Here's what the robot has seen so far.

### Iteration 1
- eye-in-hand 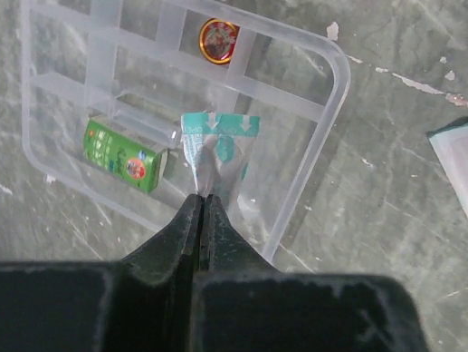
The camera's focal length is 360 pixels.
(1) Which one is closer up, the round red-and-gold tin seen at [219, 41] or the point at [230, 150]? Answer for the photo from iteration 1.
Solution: Closer: the point at [230, 150]

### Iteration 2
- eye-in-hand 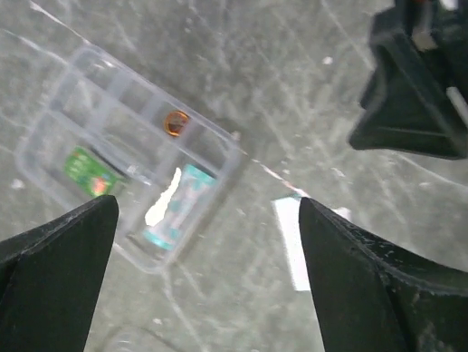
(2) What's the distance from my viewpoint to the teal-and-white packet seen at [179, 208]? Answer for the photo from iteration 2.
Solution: Maybe 361 mm.

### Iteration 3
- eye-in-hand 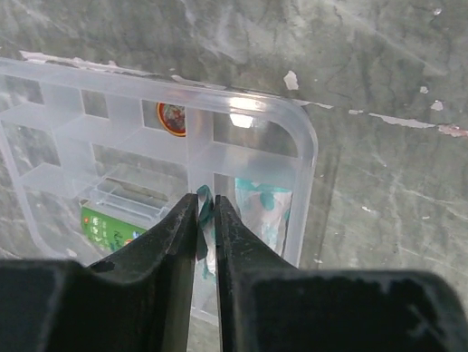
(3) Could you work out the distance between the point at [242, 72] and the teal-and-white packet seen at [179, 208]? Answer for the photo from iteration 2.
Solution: Around 150 mm, point to point.
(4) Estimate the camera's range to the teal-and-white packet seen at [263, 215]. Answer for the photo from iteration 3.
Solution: Depth: 192 mm.
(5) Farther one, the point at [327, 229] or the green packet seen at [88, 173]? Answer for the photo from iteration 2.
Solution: The green packet seen at [88, 173] is the more distant one.
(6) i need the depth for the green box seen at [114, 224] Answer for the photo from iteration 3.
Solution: 230 mm, roughly.
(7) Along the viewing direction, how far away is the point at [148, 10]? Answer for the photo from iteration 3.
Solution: Looks like 170 mm.
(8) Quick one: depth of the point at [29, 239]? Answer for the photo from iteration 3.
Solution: Somewhere near 335 mm.
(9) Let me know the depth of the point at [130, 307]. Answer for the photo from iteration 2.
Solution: 372 mm, roughly.
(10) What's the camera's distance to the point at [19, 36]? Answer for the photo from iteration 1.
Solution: Around 257 mm.
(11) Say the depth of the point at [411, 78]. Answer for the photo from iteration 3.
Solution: Looks like 141 mm.
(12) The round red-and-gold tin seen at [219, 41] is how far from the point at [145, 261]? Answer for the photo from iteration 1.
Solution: They're about 152 mm apart.
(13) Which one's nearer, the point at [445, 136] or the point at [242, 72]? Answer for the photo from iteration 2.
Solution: The point at [445, 136] is closer to the camera.
